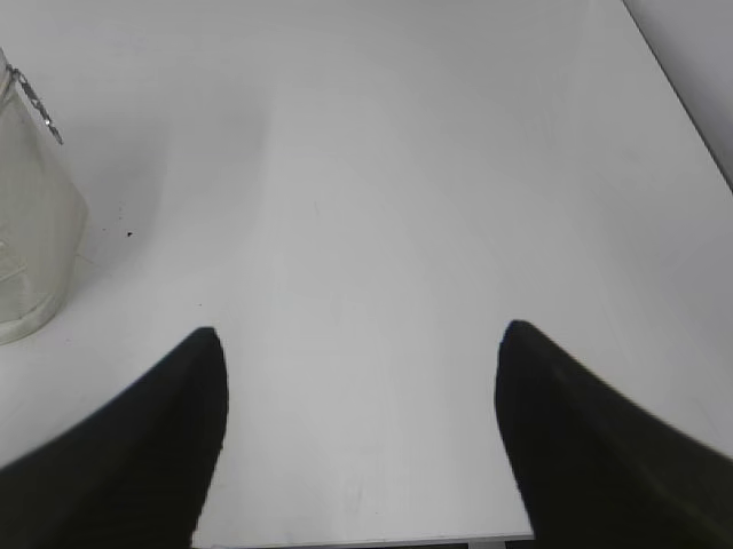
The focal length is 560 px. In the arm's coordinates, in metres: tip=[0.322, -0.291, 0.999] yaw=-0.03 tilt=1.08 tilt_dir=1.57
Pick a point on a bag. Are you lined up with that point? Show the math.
Bag: at (29, 230)
Where the gripper would land if lowered straight down: below the image
Gap right in the image ≈ -0.200 m
Gap up in the image ≈ 0.163 m
Image right, in the arm's axes = (cos(yaw), sin(yaw)) = (cos(-0.03), sin(-0.03)) = (1.000, -0.030)
Image up, in the arm's axes = (-sin(yaw), cos(yaw)) = (0.030, 1.000)
Move = gap right × image right + gap up × image up = -0.200 × (1.000, -0.030) + 0.163 × (0.030, 1.000) = (-0.195, 0.169) m
New position = tip + move = (0.322, -0.291) + (-0.195, 0.169) = (0.127, -0.122) m
Distance to move = √((-0.195)² + 0.169²) = 0.258 m
Lined up (within 0.02 m)? 0.258 ≥ 0.02, so no
